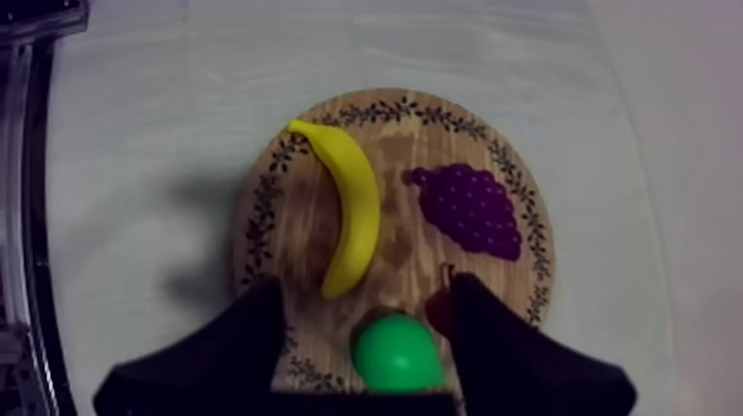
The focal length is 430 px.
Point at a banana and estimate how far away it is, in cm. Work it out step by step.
Location: (336, 149)
Edge pixels: (326, 126), (358, 281)
Size in the image = √((358 - 326)² + (281 - 126)²) = 158 px
Actual size ≈ 12.6 cm
Depth = focal length · actual size / size in the image = 430 · 12.6 / 158 = 34.3 cm
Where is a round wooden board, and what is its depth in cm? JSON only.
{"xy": [414, 131], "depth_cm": 39.5}
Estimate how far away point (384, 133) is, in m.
0.386
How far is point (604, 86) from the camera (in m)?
0.504
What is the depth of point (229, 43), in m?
0.354
